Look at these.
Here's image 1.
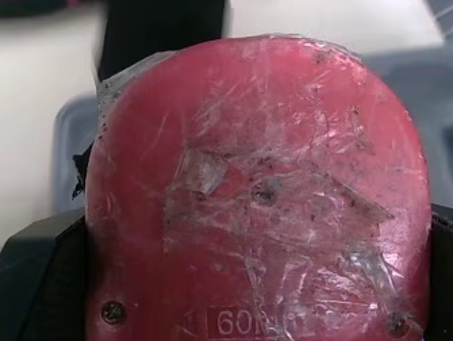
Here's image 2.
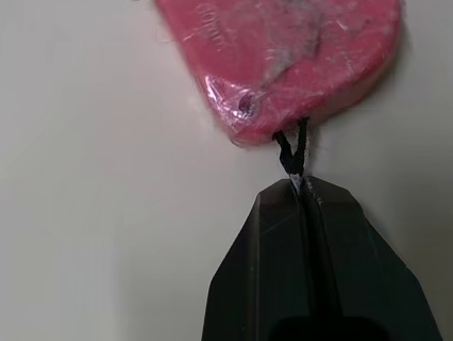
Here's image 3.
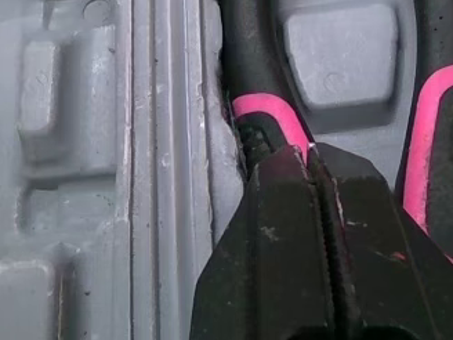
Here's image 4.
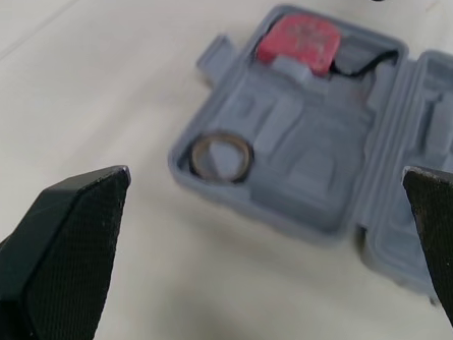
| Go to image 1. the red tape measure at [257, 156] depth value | 0.09 meters |
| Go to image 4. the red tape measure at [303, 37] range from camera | 0.32 meters |
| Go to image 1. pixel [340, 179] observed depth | 0.09 meters |
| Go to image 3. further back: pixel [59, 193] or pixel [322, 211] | pixel [59, 193] |
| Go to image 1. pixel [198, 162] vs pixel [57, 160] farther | pixel [57, 160] |
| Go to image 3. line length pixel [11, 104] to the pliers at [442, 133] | 0.09 meters |
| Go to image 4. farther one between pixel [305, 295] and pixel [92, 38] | pixel [92, 38] |
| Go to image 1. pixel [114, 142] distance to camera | 0.09 meters |
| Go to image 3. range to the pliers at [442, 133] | 0.10 meters |
